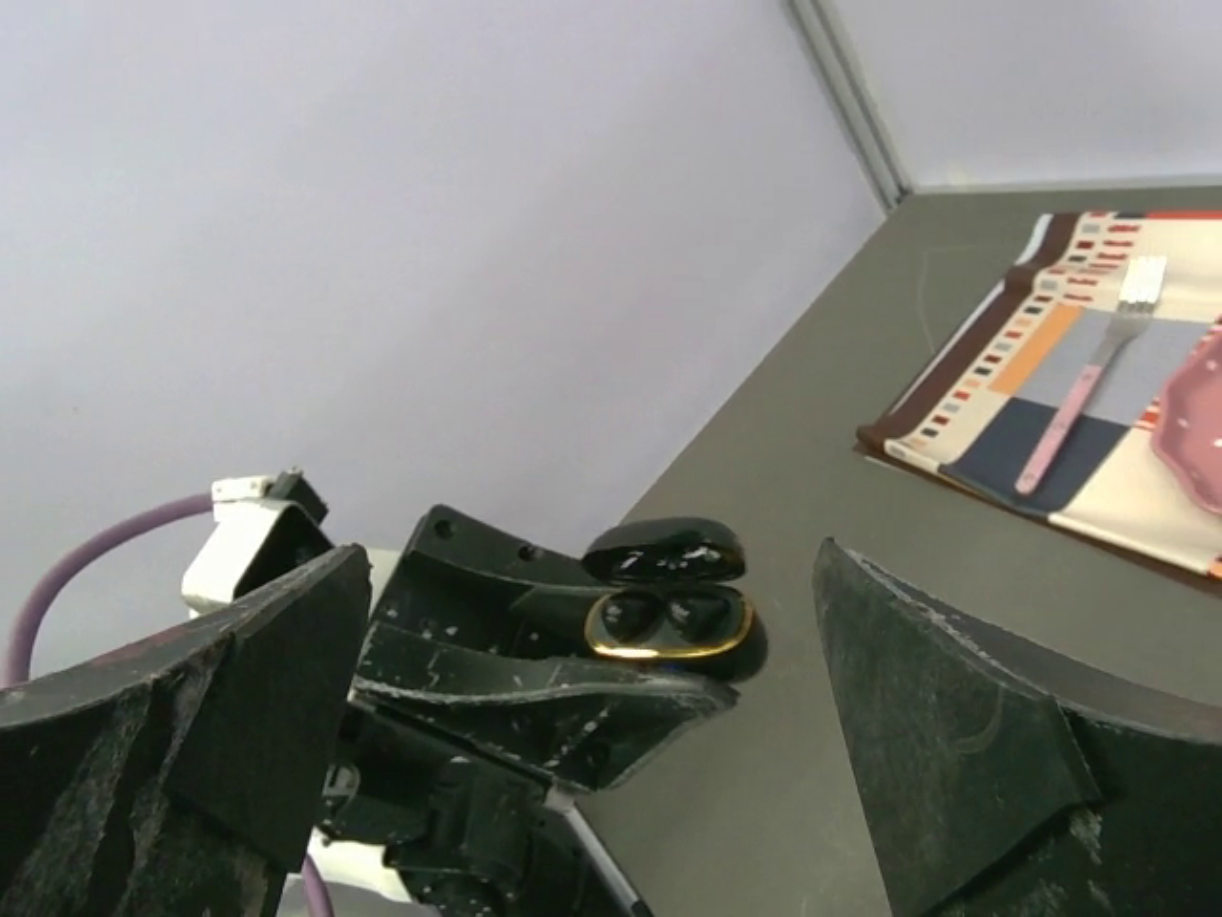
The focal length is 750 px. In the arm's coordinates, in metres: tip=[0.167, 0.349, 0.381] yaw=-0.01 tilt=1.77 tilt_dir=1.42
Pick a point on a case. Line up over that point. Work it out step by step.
Case: at (673, 648)
Going straight down, the gripper lands: below the picture
Gap right in the picture ~ -0.018 m
Gap up in the picture ~ 0.034 m
Picture right, in the arm's axes = (cos(yaw), sin(yaw)) = (cos(-0.01), sin(-0.01)) = (1.000, -0.010)
Picture up, in the arm's axes = (-sin(yaw), cos(yaw)) = (0.010, 1.000)
Move = gap right * picture right + gap up * picture up = -0.018 * (1.000, -0.010) + 0.034 * (0.010, 1.000) = (-0.018, 0.034) m
Goal = tip + move = (0.167, 0.349) + (-0.018, 0.034) = (0.149, 0.383) m
Length of the move = sqrt((-0.018)**2 + 0.034**2) = 0.038 m
Lined up before the move (within 0.02 m)? 0.038 >= 0.02, so no
